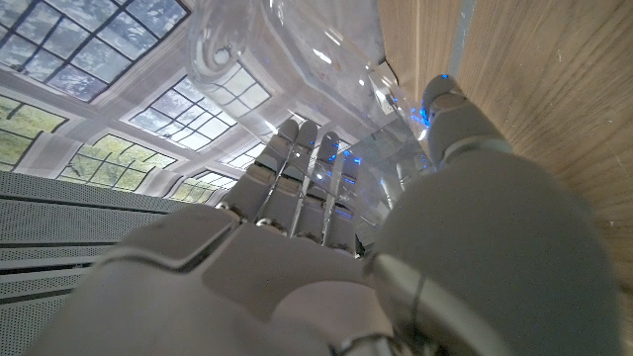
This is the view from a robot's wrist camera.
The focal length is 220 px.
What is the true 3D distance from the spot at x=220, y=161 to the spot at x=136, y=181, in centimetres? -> ~24.0 cm
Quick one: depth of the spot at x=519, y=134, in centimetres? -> Roughly 24.5 cm.
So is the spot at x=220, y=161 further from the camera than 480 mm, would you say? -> Yes.
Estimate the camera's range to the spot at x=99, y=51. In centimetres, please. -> I'd say 34.5 cm.
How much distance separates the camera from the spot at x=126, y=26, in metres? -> About 0.329 m.
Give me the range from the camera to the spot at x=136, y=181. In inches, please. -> 25.9 in or so.
